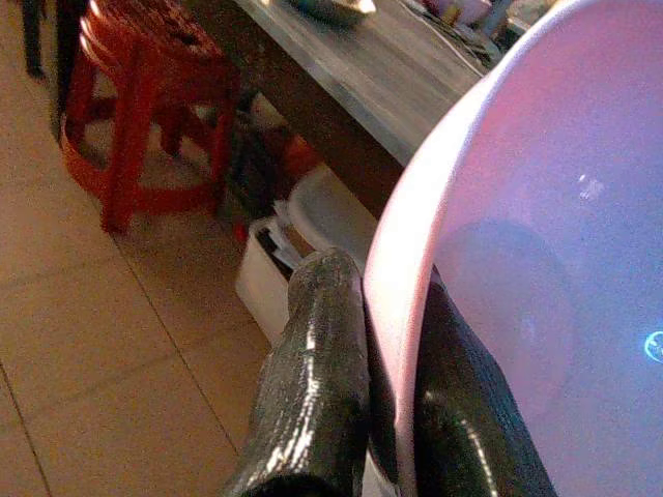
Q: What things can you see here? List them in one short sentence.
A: I can see a pink-purple basin, black gripper fingers, a red stool, a table, a white bin-like container and a tiled floor.
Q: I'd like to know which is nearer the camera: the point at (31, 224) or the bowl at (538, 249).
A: bowl at (538, 249)
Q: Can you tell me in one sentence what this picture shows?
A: Two dark, shiny gripper fingers are holding the rim of a large pinkish-purple basin beside a table, with a red stool on a tiled floor in the background.
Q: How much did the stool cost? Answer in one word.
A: Unknown
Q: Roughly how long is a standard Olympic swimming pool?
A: About 50 metres
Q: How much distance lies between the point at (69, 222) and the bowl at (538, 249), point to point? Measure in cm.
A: 105.9
